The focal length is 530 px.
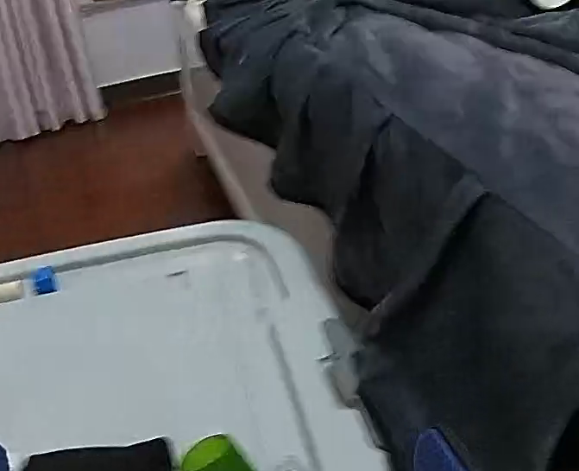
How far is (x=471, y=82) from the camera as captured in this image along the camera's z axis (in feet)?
1.156

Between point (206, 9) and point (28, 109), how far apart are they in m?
1.321

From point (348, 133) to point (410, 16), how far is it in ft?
0.744

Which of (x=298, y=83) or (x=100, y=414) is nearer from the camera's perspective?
(x=100, y=414)

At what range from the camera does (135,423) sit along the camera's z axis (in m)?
0.311

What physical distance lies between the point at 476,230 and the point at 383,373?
0.329 feet

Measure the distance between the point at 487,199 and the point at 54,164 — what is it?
162.8 cm

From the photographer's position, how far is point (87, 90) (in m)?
1.837

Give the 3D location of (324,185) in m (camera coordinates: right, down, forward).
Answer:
(0.030, -0.042, 0.439)

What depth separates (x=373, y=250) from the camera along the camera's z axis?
0.382m

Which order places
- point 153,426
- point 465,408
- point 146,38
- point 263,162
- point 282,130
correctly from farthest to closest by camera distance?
point 146,38 → point 263,162 → point 282,130 → point 153,426 → point 465,408

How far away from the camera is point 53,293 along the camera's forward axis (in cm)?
42.5

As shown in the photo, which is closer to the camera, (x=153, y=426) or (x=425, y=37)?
(x=153, y=426)

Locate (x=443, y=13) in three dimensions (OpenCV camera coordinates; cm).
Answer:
(16.6, -23.4, 50.9)

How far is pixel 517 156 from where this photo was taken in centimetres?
26.7

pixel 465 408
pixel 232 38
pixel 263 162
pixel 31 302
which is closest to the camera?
pixel 465 408

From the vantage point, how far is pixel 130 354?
364mm

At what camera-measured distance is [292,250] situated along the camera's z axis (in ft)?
1.474

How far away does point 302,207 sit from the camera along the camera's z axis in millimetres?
549

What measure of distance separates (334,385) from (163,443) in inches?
4.40

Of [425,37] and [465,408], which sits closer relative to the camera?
[465,408]

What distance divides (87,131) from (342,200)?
1.676m

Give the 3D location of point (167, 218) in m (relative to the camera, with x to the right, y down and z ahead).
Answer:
(-0.298, -0.044, 1.284)
